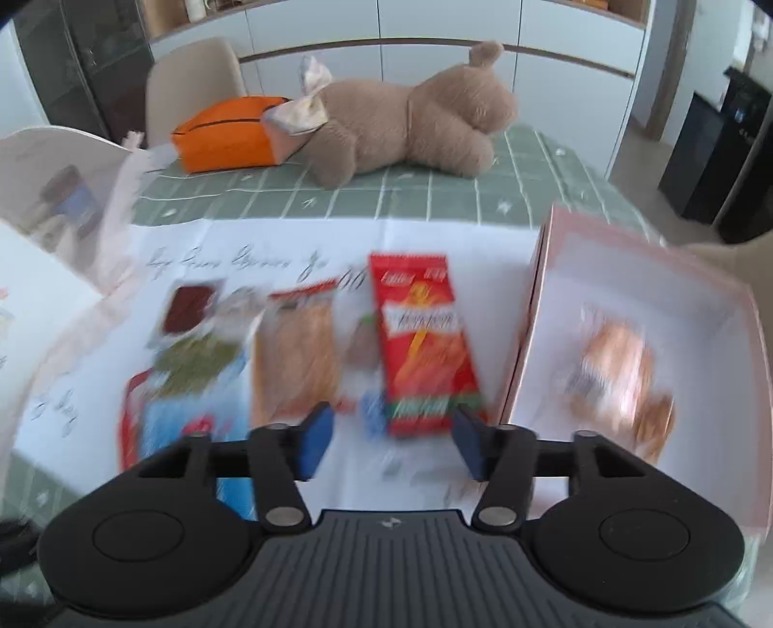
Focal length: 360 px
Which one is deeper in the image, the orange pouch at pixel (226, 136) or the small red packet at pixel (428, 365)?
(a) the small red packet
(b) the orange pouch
(b)
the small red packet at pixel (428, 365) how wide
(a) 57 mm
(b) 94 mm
(a)
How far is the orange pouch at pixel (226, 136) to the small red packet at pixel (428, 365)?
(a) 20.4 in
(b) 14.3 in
(b)
